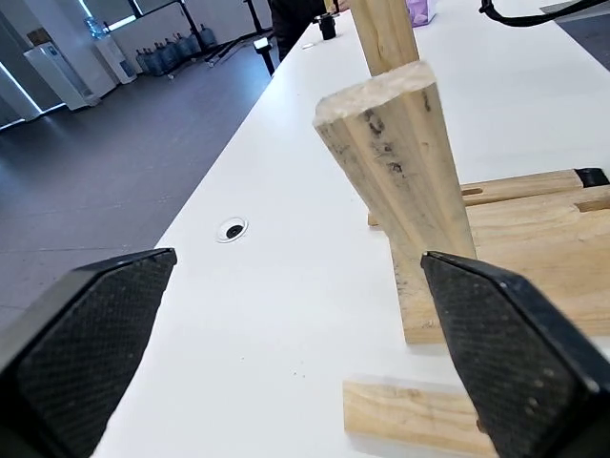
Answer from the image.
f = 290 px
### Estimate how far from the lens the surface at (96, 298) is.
6.3 cm

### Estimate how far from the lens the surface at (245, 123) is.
74.9 cm

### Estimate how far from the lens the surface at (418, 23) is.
79.1 cm

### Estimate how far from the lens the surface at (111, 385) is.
6.7 cm

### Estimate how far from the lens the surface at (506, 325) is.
6.6 cm

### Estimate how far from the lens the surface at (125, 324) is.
7.3 cm

